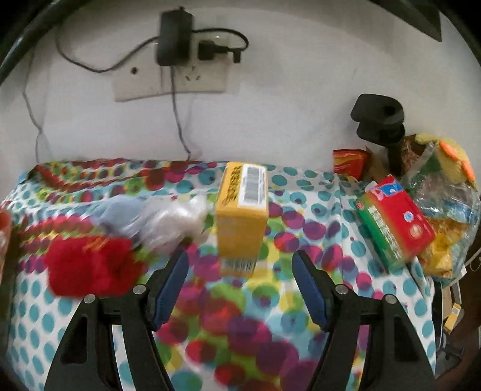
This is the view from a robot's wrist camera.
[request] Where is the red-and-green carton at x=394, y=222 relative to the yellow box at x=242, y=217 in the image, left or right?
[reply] Right.
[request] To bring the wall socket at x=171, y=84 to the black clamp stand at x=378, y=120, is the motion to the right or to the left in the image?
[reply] Right.
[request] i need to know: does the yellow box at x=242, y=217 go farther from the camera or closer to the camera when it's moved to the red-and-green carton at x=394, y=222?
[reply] Farther.
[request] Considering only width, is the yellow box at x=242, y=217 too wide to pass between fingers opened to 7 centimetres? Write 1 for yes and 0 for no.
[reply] 0
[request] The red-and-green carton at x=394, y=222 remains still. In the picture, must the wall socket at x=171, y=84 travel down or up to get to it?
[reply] Down.
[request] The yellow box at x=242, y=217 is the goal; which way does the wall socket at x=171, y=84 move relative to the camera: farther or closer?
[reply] Closer.
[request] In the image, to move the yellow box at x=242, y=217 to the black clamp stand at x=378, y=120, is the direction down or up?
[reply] Up.
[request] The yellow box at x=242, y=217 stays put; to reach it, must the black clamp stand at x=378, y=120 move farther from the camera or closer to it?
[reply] Closer.
